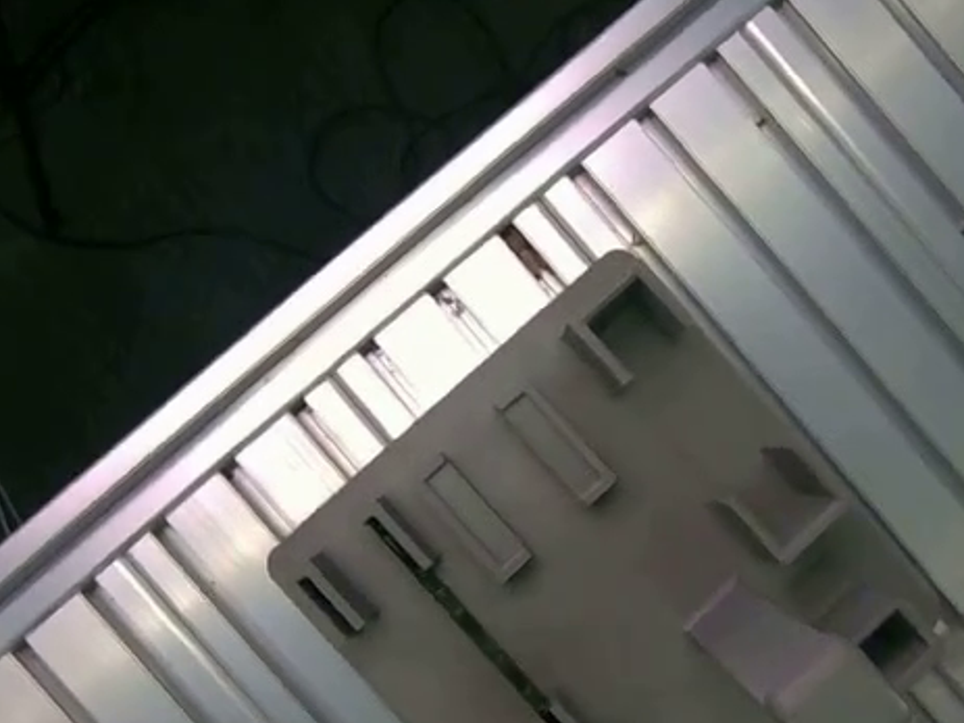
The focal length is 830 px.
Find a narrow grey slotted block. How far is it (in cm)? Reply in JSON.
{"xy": [810, 680], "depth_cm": 21.8}
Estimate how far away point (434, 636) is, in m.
0.349
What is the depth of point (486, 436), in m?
0.349
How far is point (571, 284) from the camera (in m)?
0.353
